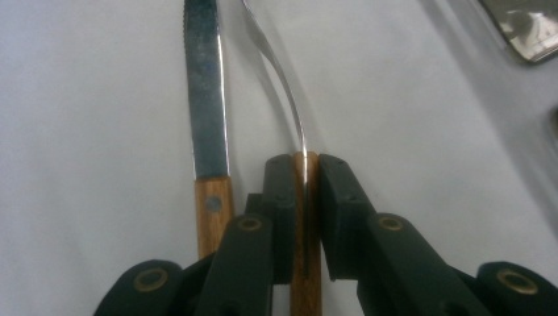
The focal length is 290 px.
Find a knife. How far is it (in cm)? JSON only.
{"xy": [202, 36], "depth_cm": 12.2}
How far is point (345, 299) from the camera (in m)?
0.11
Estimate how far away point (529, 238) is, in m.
0.12
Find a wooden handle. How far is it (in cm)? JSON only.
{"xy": [213, 187], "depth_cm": 10.4}
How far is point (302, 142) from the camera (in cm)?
11.9
